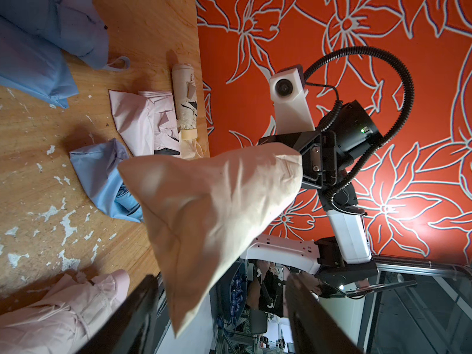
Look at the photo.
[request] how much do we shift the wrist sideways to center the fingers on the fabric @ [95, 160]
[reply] 14.5 centimeters left.
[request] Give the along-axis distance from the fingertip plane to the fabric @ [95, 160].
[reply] 14.7 centimeters.
